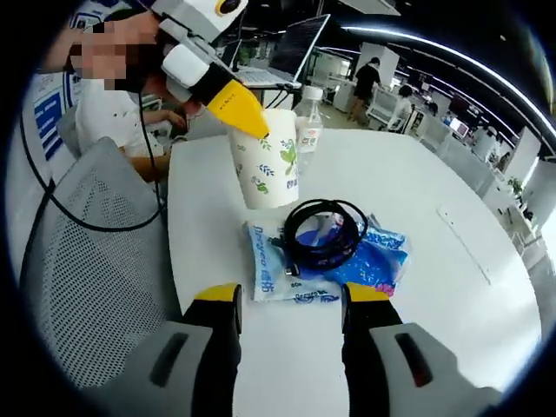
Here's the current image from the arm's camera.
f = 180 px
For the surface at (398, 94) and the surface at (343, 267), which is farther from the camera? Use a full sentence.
Seen from the camera, of the surface at (398, 94) and the surface at (343, 267) the further one is the surface at (398, 94).
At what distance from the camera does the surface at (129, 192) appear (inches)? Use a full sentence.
Measured from the camera, the surface at (129, 192) is 7.3 inches away.
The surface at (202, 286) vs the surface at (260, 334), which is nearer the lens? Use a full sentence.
Measured from the camera, the closer of the surface at (202, 286) and the surface at (260, 334) is the surface at (260, 334).
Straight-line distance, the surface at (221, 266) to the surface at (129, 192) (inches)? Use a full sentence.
Measured in 3D, the distance from the surface at (221, 266) to the surface at (129, 192) is 6.6 inches.
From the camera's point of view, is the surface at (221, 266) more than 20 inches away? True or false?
false
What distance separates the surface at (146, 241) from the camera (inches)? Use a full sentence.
From the viewpoint of this photo, the surface at (146, 241) is 7.5 inches away.
